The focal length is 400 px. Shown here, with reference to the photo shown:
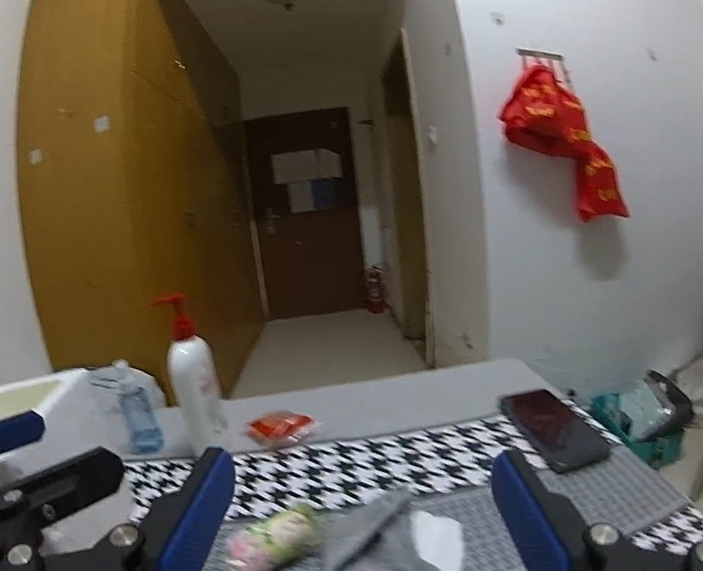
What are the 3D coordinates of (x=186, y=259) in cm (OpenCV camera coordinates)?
(-84.5, -15.4, 195.1)

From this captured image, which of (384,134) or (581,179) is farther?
(384,134)

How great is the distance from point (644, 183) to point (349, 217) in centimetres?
287.3

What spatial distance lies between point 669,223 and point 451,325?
1180 millimetres

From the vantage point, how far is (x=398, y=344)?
2.93 metres

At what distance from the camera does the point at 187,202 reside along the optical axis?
203.6cm

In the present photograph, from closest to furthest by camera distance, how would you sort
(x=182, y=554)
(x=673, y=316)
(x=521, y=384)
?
(x=182, y=554), (x=521, y=384), (x=673, y=316)

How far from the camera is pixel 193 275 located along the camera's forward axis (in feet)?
6.62

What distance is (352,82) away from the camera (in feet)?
12.04

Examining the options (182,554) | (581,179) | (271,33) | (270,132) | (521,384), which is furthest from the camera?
(270,132)

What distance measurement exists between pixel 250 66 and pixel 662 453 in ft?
13.92

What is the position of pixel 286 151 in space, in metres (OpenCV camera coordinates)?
(-0.628, -1.329, 3.764)

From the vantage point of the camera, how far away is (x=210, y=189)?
251.0 centimetres

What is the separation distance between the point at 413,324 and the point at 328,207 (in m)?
1.55

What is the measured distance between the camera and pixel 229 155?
10.086 feet

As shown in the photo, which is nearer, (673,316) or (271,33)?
(673,316)

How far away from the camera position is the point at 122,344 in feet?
4.68

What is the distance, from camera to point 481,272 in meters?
1.43

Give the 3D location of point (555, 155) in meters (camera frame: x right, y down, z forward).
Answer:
(0.713, -0.488, 1.257)

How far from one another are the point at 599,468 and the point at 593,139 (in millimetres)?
1411

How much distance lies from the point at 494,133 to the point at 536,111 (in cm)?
17.6

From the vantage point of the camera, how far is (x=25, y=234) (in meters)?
1.30

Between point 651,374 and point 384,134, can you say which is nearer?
point 651,374
